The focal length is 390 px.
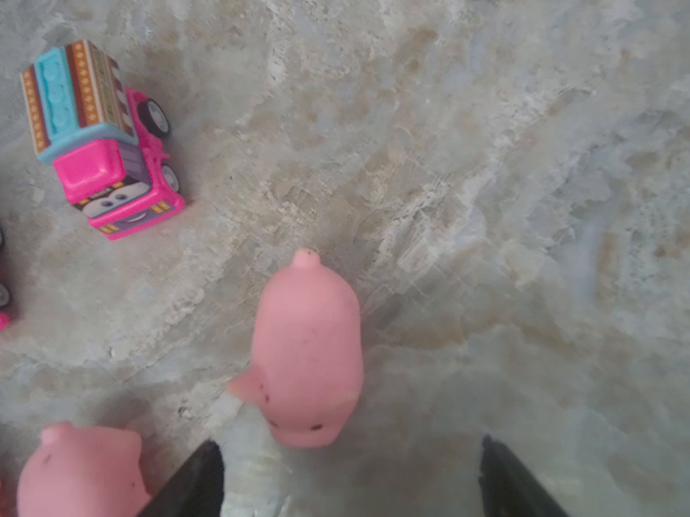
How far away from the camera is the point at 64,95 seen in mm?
115

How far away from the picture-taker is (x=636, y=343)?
110 mm

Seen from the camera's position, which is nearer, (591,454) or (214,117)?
(591,454)

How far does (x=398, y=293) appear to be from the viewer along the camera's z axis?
4.86 inches

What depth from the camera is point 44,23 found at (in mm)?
163

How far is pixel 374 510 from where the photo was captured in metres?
0.116

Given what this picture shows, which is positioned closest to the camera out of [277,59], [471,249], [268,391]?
[268,391]

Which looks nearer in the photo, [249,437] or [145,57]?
[249,437]

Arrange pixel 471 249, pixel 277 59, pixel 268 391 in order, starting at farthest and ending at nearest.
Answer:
pixel 277 59 → pixel 471 249 → pixel 268 391

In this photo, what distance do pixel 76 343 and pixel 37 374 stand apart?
17 mm

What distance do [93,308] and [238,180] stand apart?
6.6 cm

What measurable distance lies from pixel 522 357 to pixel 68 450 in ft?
0.431

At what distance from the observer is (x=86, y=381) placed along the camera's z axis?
13.8cm

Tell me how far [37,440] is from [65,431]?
0.118 feet

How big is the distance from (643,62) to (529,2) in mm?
41

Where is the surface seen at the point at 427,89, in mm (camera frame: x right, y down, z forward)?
(28, -55, 131)

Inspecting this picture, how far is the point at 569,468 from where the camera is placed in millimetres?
109

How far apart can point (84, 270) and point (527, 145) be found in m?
0.159

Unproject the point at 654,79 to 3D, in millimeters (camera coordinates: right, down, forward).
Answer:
(98, -53, 119)

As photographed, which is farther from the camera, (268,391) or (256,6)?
(256,6)

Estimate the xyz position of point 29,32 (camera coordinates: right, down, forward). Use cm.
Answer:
(-13.3, -9.0, 16.3)

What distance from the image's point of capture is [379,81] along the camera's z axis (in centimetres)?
13.4

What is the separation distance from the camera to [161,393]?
13.2cm
